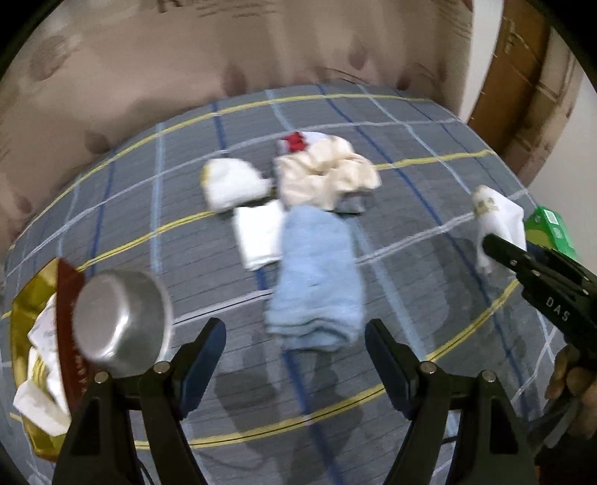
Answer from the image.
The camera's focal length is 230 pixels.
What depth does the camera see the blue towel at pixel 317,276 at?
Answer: 0.169 m.
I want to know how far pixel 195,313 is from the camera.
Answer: 0.183 m.
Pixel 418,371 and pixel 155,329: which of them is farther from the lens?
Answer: Pixel 155,329.
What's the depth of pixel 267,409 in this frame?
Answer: 0.144 m.
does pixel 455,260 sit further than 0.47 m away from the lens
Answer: No.
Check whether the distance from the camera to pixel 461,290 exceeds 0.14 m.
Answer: Yes.
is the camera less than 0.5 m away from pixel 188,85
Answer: Yes.
